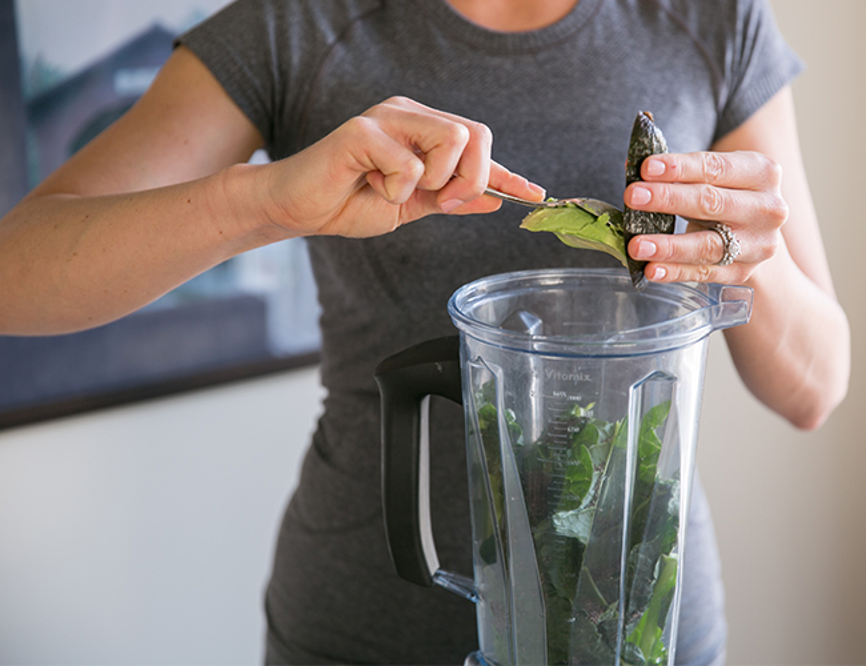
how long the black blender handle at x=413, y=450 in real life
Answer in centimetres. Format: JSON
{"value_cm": 14.1}
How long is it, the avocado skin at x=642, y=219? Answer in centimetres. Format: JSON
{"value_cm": 9.9}
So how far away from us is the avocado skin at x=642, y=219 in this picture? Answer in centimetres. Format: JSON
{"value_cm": 71.7}
